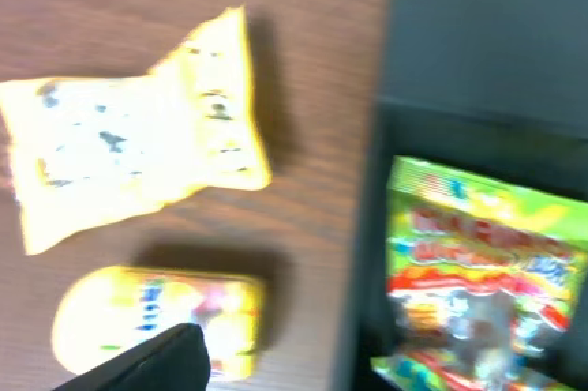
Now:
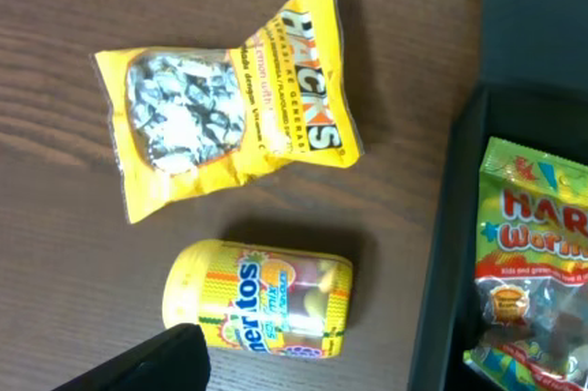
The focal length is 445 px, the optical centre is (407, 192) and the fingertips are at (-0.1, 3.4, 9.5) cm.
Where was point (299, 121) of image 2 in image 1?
[208, 146]
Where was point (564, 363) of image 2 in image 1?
[474, 369]
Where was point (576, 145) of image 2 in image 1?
[481, 160]
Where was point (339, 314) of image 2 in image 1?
[248, 333]
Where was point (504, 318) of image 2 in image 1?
[420, 330]
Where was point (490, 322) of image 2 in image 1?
[406, 334]
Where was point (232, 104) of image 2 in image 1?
[141, 132]
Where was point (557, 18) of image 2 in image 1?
[455, 42]
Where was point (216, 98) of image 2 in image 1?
[125, 126]
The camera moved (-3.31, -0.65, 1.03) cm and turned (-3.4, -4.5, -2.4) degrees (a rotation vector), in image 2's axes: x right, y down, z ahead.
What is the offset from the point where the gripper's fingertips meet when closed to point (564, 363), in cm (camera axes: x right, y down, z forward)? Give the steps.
Match in image 1: (474, 369)
Lens distortion: small
Without the rotation = (474, 369) rotated by (3.4, 4.5, 2.4) degrees = (501, 345)
Parallax in x = 501 - 564 = -63 px
Pixels from centre = 501 - 407 = 94 px
Depth = (focal length * move right - pixels from centre * move ahead) / parallax = (445 * (-3.31) - 94 * 1.03) / (-63) = (-1472.95 - 96.82) / (-63) = -1569.77 / (-63) = 24.9 cm
Right of the camera = (x - centre x) * depth / focal length = (564 - 407) * 24.9 / 445 = 8.8 cm
Down from the camera = (y - centre y) * depth / focal length = (363 - 192) * 24.9 / 445 = 9.6 cm
From the fingertips = (right, down, depth) - fingertips = (8.8, 9.6, 24.9) - (-0.1, 3.4, 9.5) = (8.9, 6.2, 15.4) cm
Between the fingers? no
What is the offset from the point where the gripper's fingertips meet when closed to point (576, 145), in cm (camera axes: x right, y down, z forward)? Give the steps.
Match in image 1: (481, 160)
Lens distortion: small
Without the rotation = (481, 160) rotated by (3.4, 4.5, 2.4) degrees = (520, 137)
Parallax in x = 520 - 576 = -56 px
Pixels from centre = 520 - 407 = 113 px
Depth = (focal length * move right - pixels from centre * move ahead) / parallax = (445 * (-3.31) - 113 * 1.03) / (-56) = (-1472.95 - 116.39) / (-56) = -1589.34 / (-56) = 28.4 cm
Right of the camera = (x - centre x) * depth / focal length = (576 - 407) * 28.4 / 445 = 10.8 cm
Down from the camera = (y - centre y) * depth / focal length = (145 - 192) * 28.4 / 445 = -3.0 cm
From the fingertips = (right, down, depth) - fingertips = (10.8, -3.0, 28.4) - (-0.1, 3.4, 9.5) = (10.9, -6.4, 18.9) cm
Between the fingers? no
